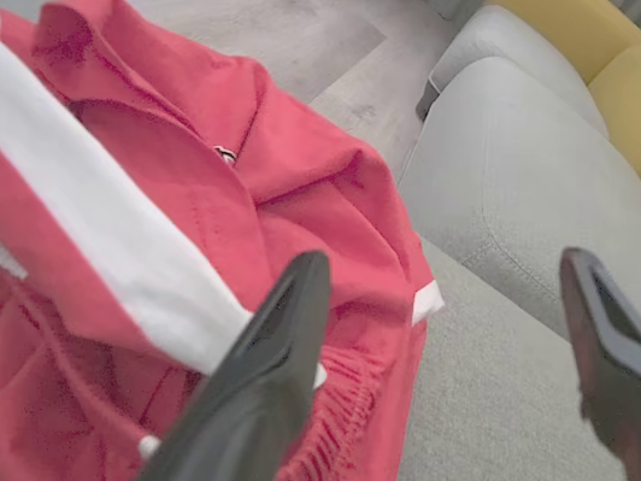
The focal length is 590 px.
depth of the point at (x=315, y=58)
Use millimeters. around 1633 millimeters
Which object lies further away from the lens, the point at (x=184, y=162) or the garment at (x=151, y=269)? the point at (x=184, y=162)
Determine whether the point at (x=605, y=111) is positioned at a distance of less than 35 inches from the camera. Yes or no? no
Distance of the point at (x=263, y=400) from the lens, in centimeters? around 7.8 centimeters
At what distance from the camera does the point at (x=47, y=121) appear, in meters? around 0.160 meters
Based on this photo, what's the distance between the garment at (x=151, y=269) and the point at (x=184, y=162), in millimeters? around 48 millimeters
